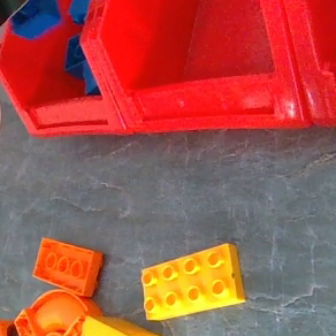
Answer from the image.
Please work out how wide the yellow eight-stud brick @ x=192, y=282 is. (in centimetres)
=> 3.2 centimetres.
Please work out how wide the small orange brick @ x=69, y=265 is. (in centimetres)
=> 3.2 centimetres.
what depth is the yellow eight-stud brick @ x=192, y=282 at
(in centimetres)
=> 25.6 centimetres.
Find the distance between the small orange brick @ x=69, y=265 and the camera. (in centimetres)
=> 33.1 centimetres.
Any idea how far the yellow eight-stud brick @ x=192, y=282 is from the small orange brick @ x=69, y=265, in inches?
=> 4.3 inches.
